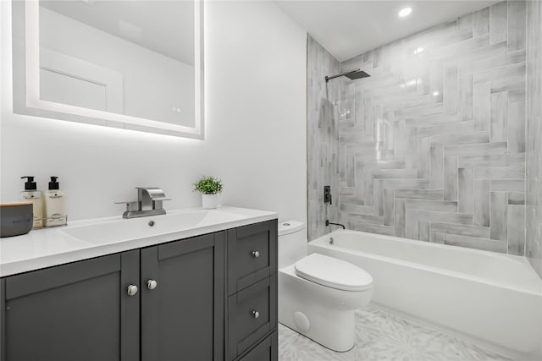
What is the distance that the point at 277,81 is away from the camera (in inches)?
81.6

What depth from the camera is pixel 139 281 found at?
73 cm

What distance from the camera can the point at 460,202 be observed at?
228 centimetres

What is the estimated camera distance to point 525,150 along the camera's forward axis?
1.98 metres

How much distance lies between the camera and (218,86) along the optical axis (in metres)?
1.58

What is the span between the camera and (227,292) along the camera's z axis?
0.99 meters

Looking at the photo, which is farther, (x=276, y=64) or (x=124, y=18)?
(x=276, y=64)

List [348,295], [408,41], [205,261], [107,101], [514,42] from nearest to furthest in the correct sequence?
1. [205,261]
2. [107,101]
3. [348,295]
4. [514,42]
5. [408,41]

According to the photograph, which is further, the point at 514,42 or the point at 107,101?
the point at 514,42

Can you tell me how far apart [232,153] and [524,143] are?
2.36 meters

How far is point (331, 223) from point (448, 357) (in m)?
1.49

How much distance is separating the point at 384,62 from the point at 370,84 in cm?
26

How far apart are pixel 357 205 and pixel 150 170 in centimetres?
237

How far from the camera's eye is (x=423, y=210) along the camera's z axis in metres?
2.47

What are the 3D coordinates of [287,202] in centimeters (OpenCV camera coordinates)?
(15, 20, 215)

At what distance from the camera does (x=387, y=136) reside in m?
2.68

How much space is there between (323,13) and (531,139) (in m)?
1.94

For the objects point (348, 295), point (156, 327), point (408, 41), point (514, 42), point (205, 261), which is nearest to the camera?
point (156, 327)

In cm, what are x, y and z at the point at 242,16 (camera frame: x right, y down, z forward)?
(-21, -120, 177)

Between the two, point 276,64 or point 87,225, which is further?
point 276,64

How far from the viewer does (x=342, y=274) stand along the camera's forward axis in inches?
63.2

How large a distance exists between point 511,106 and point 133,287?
2.91m

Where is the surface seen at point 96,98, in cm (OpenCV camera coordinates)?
(-78, -37, 108)
